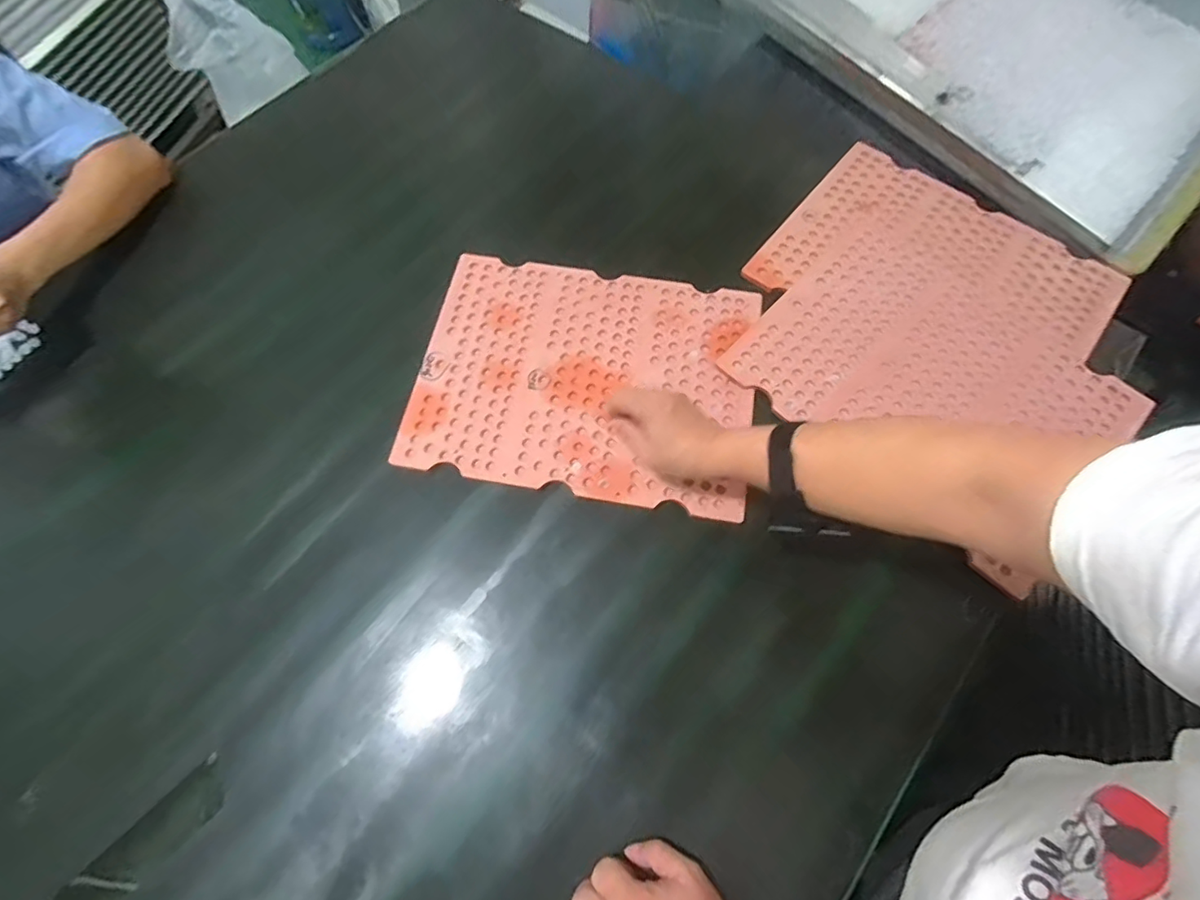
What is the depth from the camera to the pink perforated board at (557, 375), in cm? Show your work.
Edge pixels: (422, 359), (752, 415)
True size across the line of sight ~ 38.0 cm
Size in the image = sqrt((752 - 422)**2 + (415 - 359)**2) = 335 px
Focal length ~ 560 px
Distance = focal length * true size / size in the image = 560 * 38.0 / 335 = 63.5 cm
